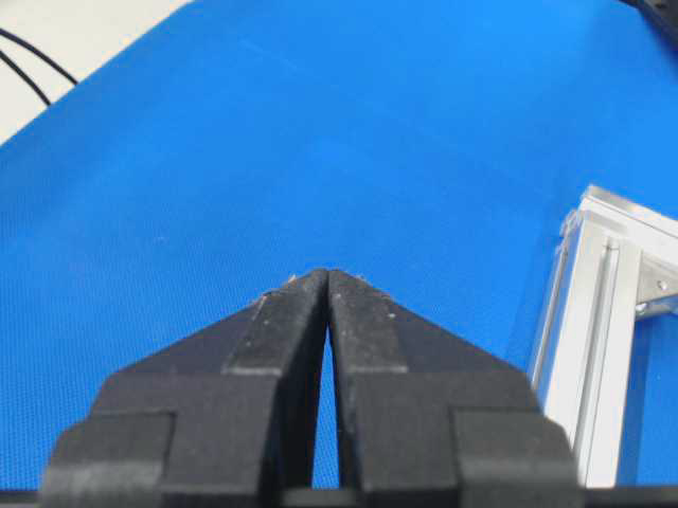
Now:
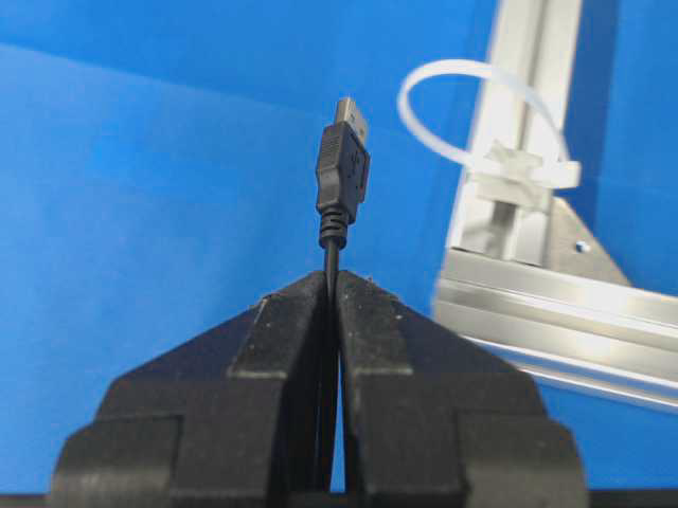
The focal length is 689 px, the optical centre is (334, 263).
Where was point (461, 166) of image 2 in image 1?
out of view
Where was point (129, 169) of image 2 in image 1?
out of view
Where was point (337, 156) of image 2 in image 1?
out of view
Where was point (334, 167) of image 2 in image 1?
out of view
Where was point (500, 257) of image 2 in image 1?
out of view
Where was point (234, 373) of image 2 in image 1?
on the gripper
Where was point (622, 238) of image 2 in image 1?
out of view
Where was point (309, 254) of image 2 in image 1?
out of view
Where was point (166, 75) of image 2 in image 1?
out of view
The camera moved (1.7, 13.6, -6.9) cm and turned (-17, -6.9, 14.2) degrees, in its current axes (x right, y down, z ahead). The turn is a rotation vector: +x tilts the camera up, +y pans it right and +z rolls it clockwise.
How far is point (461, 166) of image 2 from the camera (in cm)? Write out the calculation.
In image 1: out of view, so can't triangulate
Estimated depth ≈ 26.7 cm
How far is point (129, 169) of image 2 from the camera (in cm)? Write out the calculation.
In image 1: out of view, so can't triangulate
Estimated depth ≈ 26.7 cm
